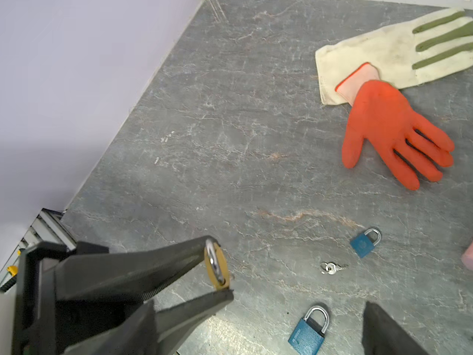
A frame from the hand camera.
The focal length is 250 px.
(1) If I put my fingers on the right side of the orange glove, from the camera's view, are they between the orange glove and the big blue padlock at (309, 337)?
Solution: no
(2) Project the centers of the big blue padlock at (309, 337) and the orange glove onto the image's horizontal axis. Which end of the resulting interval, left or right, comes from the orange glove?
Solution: right
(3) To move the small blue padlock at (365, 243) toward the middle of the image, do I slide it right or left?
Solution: left
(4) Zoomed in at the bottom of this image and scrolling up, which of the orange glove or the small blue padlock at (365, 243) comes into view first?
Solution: the small blue padlock
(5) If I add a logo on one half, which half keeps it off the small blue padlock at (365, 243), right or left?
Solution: left
